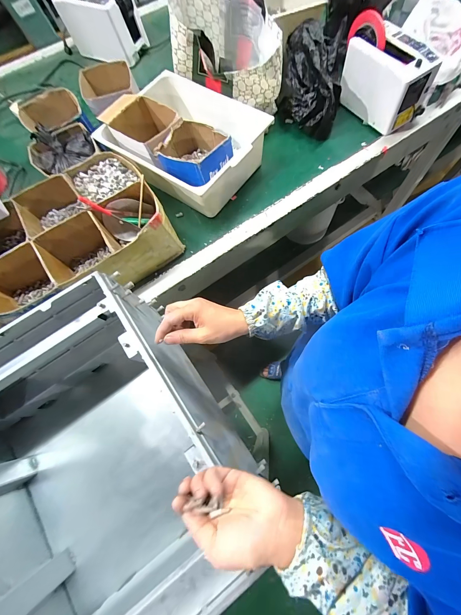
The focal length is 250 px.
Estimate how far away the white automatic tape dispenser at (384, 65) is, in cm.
69.4
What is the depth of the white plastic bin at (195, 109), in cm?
65.9
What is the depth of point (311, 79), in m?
0.668
